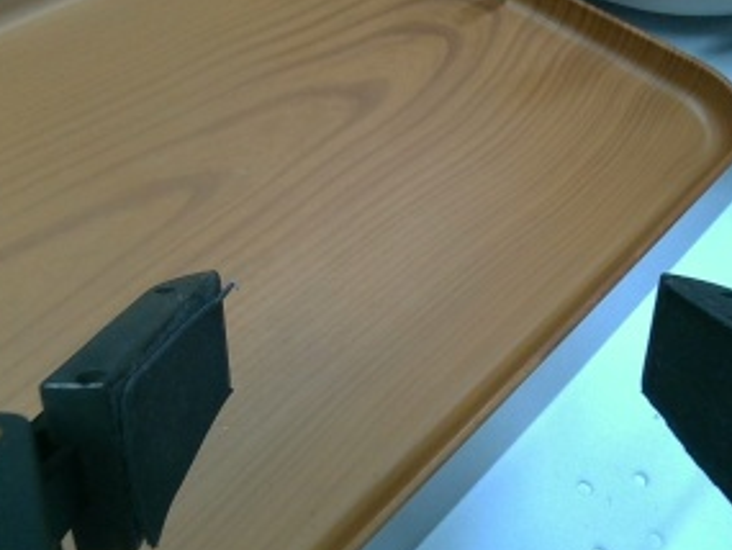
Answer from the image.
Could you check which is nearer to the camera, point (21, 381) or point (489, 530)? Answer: point (489, 530)
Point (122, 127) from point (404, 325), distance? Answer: 0.133 m
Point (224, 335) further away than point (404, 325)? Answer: no
